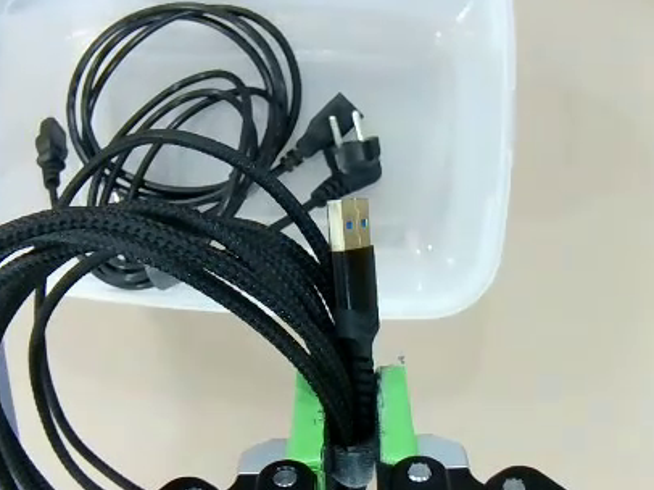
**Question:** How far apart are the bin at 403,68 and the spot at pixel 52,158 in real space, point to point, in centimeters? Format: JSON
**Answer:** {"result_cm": 25.2}

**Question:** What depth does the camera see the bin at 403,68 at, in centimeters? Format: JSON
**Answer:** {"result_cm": 39.0}

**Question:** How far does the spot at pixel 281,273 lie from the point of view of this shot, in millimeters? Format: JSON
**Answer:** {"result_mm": 137}

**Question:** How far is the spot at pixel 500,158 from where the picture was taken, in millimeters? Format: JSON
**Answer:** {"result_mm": 282}

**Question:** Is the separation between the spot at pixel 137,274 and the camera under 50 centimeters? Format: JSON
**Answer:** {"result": true}

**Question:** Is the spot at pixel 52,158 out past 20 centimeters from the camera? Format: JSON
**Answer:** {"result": true}

